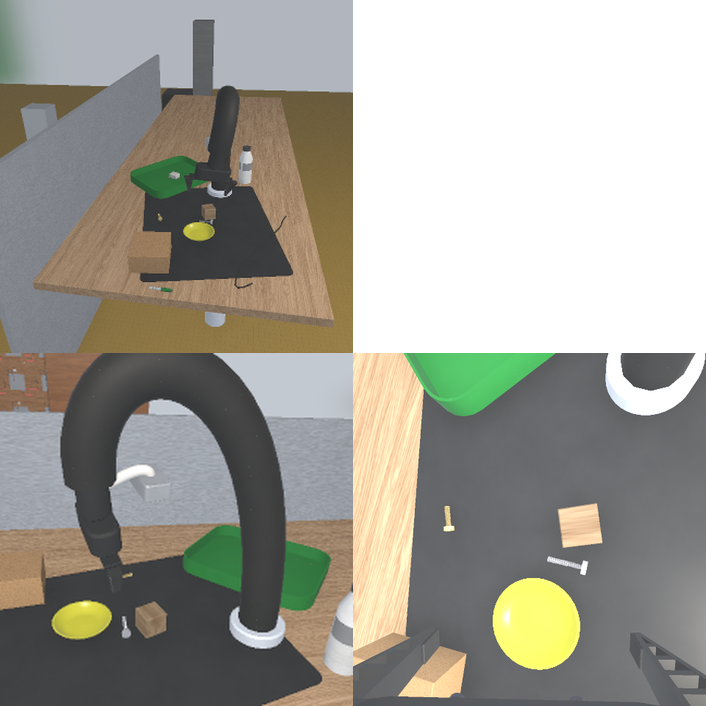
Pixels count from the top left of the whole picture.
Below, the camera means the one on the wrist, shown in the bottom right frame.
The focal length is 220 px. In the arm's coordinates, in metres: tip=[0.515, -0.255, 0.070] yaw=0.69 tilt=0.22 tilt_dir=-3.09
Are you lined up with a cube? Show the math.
Cube: at (579, 525)
Going straight down, the gripper lands at: (562, 591)
Offset right in the image ≈ 0.017 m
Offset up in the image ≈ 0.066 m
Image right, in the arm's axes = (cos(yaw), sin(yaw)) = (cos(0.69), sin(0.69)) = (0.771, 0.637)
Image up, in the arm's axes = (-sin(yaw), cos(yaw)) = (-0.637, 0.771)
Move = offset right × image right + offset up × image up = 0.017 × (0.771, 0.637) + 0.066 × (-0.637, 0.771) = (-0.029, 0.062) m
Goal = tip + move = (0.515, -0.255) + (-0.029, 0.062) = (0.486, -0.193) m
Length of the move = √((-0.029)² + 0.062²) = 0.068 m
Lined up (within 0.02 m)? 0.068 ≥ 0.02, so no
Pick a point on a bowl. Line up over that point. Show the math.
Bowl: at (536, 623)
Going straight down, the gripper lands at: (562, 591)
Offset right in the image ≈ -0.030 m
Offset up in the image ≈ -0.040 m
Image right, in the arm's axes = (cos(yaw), sin(yaw)) = (cos(0.69), sin(0.69)) = (0.771, 0.637)
Image up, in the arm's axes = (-sin(yaw), cos(yaw)) = (-0.637, 0.771)
Move = offset right × image right + offset up × image up = -0.030 × (0.771, 0.637) + (-0.040) × (-0.637, 0.771) = (0.002, -0.050) m
Goal = tip + move = (0.515, -0.255) + (0.002, -0.050) = (0.517, -0.305) m
Length of the move = √(0.002² + (-0.050)²) = 0.050 m
Lined up before the move (within 0.02 m)? 0.050 ≥ 0.02, so no
